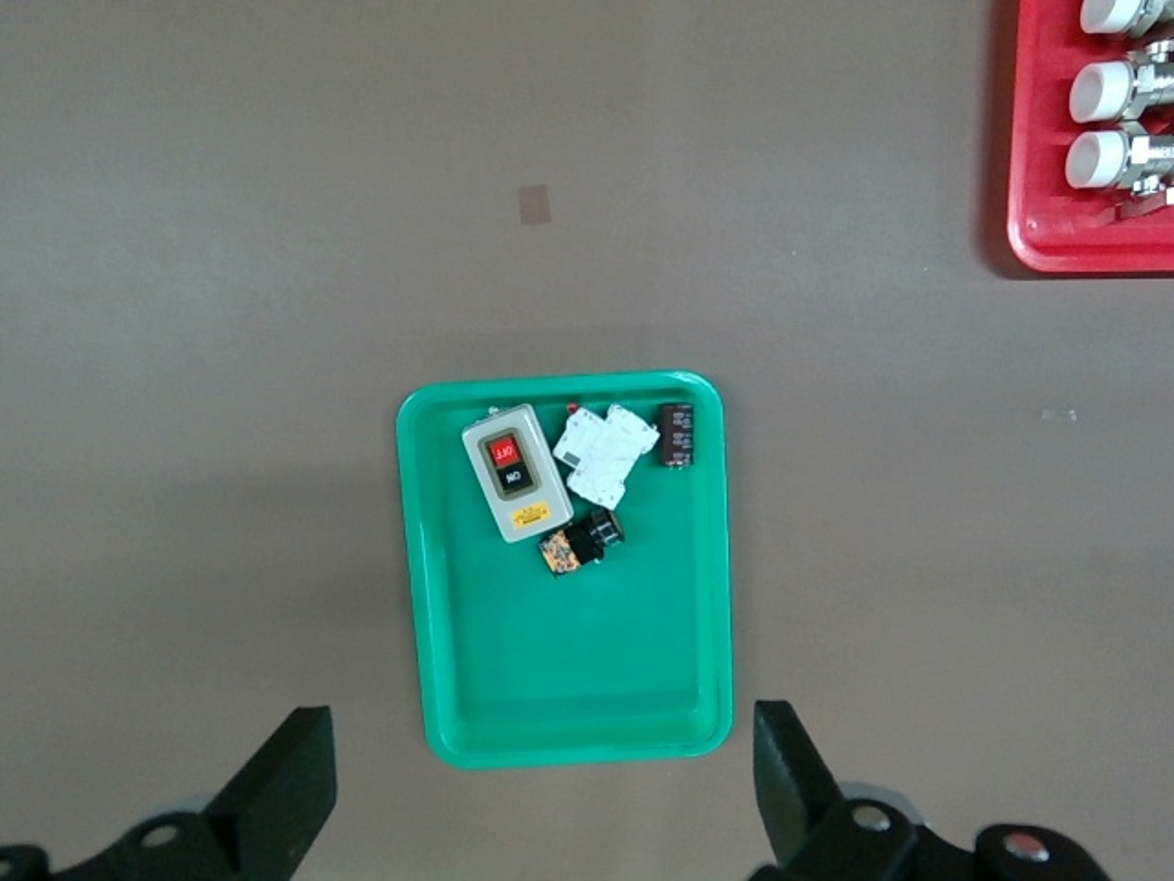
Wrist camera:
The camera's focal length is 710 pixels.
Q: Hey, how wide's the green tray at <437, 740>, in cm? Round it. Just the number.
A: 26
